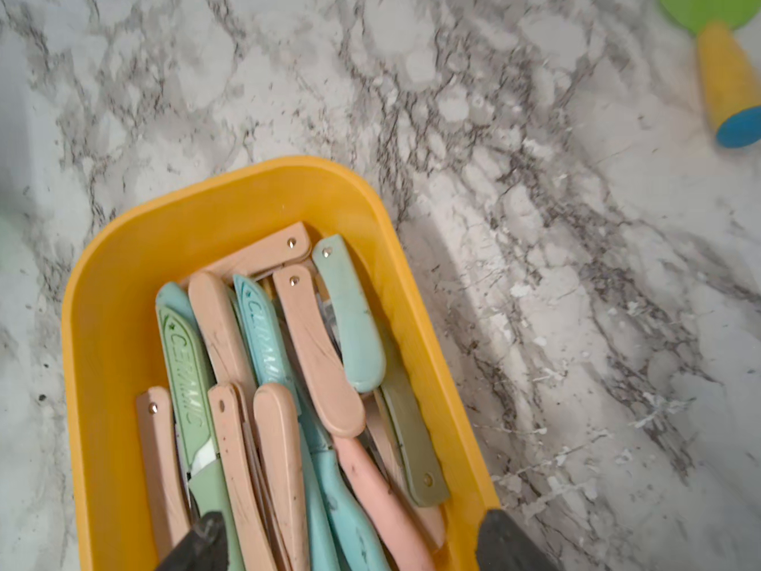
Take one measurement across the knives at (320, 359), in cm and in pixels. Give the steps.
Real span ≈ 9.6 cm
Endpoints: (285, 267), (351, 437)
Span in pixels = √((351 - 285)² + (437 - 267)²) = 182 px
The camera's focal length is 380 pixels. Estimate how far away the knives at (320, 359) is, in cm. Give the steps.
Distance = focal length · real span / span in pixels = 380 · 9.6 / 182 = 20.0 cm
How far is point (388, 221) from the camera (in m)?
0.184
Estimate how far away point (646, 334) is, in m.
0.224
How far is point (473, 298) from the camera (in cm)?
23.8
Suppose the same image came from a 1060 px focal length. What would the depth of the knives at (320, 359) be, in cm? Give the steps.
Distance = focal length · real span / span in pixels = 1060 · 9.6 / 182 = 55.9 cm
